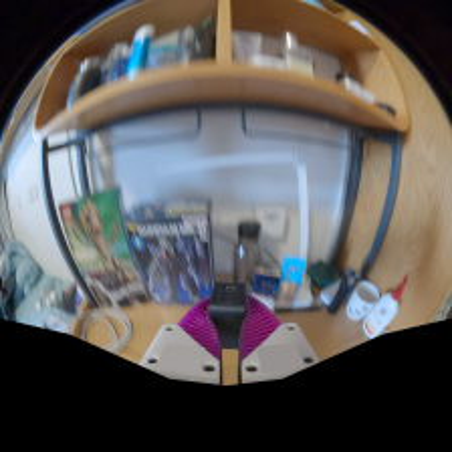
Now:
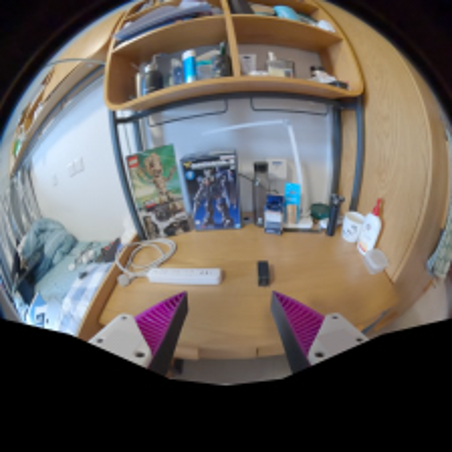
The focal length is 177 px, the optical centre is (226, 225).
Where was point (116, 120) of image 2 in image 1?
[46, 150]
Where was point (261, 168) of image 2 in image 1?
[249, 235]
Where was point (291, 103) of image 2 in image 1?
[299, 125]
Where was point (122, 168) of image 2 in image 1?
[54, 220]
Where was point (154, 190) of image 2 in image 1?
[96, 254]
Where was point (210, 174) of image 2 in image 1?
[169, 245]
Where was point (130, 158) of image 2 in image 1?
[62, 207]
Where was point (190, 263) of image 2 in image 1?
hidden
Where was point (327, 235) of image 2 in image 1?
[329, 312]
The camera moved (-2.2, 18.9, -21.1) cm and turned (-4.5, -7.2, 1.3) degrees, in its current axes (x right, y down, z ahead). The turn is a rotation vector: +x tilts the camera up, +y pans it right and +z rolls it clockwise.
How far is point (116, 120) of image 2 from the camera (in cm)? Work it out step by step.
Match in image 1: (46, 150)
Lens distortion: too large to triangulate
Estimated depth ≈ 45.0 cm
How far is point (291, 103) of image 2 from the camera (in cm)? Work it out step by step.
Match in image 1: (299, 125)
Lens distortion: too large to triangulate
Estimated depth ≈ 57.0 cm
